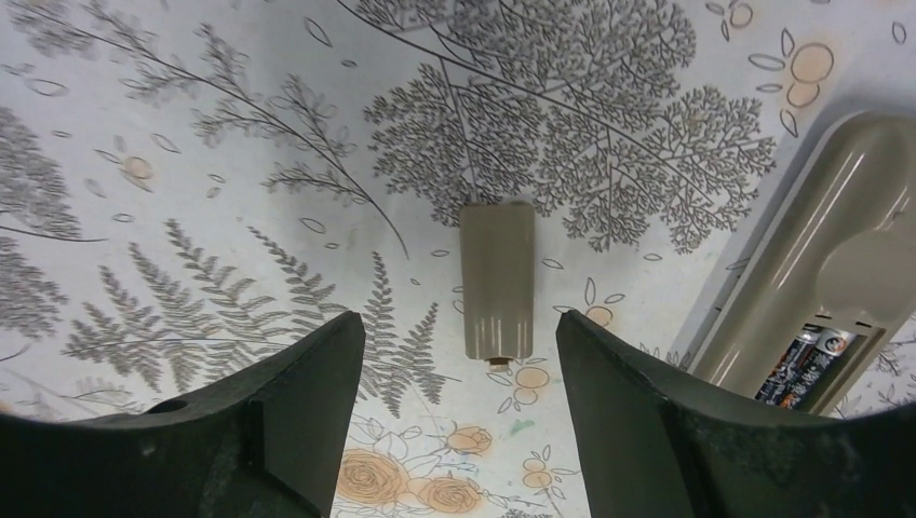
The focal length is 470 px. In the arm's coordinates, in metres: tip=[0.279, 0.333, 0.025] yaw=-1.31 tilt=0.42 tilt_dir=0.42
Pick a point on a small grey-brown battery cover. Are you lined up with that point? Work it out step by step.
Small grey-brown battery cover: at (497, 226)
Going straight down, the gripper lands at: (463, 297)
Gap right in the picture ≈ 0.011 m
Gap up in the picture ≈ 0.026 m
Picture right, in the arm's axes = (cos(yaw), sin(yaw)) = (cos(-1.31), sin(-1.31)) = (0.258, -0.966)
Picture up, in the arm's axes = (-sin(yaw), cos(yaw)) = (0.966, 0.258)
Move = gap right × picture right + gap up × picture up = 0.011 × (0.258, -0.966) + 0.026 × (0.966, 0.258) = (0.028, -0.004) m
New position = tip + move = (0.279, 0.333) + (0.028, -0.004) = (0.307, 0.329) m
Length of the move = √(0.028² + (-0.004)²) = 0.028 m
Lined up (within 0.02 m)? 0.028 ≥ 0.02, so no
